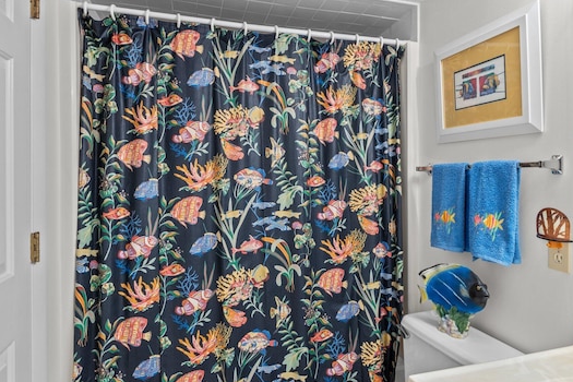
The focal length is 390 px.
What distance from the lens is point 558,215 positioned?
1.29 meters

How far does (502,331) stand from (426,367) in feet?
1.18

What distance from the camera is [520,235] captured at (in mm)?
1462

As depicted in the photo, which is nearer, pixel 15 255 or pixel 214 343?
pixel 15 255

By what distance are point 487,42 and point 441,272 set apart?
0.98 metres

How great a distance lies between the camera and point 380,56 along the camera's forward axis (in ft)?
6.80

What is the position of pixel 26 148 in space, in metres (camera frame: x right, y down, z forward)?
(-0.90, -0.15, 1.39)

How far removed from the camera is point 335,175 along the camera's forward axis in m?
2.02

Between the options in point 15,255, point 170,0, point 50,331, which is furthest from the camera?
point 170,0

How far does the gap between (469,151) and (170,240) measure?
1422mm

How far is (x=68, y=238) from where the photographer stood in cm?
174

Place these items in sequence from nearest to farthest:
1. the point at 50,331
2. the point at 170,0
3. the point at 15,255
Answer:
the point at 15,255, the point at 50,331, the point at 170,0

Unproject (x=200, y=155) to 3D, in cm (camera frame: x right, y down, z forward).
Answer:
(-41, -17, 186)

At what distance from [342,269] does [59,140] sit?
4.71 ft

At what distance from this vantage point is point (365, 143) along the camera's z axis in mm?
2050

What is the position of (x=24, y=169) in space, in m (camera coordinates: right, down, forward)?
(-0.89, -0.07, 1.37)

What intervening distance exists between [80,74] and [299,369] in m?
1.73

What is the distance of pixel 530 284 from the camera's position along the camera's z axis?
1421 mm

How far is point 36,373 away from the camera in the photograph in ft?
4.93

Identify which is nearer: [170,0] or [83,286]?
[83,286]

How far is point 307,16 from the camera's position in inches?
87.7

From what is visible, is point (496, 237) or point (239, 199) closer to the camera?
point (496, 237)

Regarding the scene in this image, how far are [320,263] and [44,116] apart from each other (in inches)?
54.1
